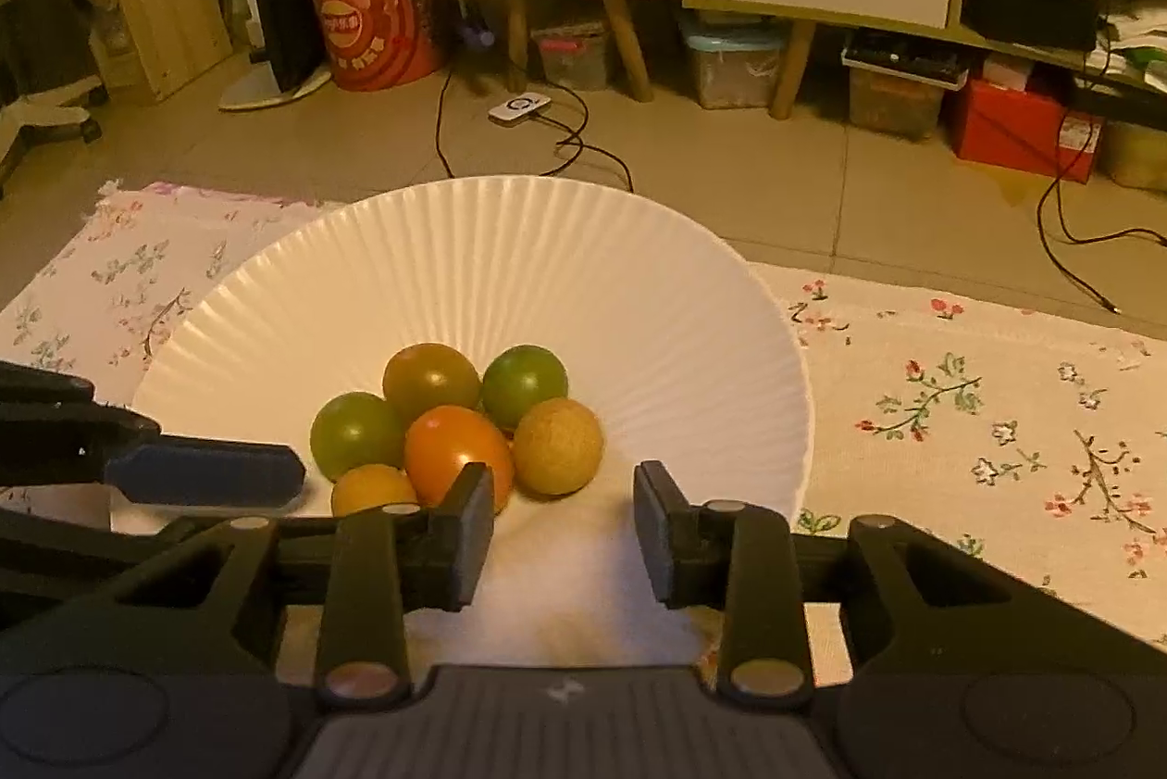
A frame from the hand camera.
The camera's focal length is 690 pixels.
[request] How distant is the white ribbed plate located at (663, 327) from the floral cloth located at (1135, 477)? Give it in m.
[reply] 0.180 m
[request] Grasp planning: width of the pale round fruit located at (560, 440)? Give it in m.
[reply] 0.026 m
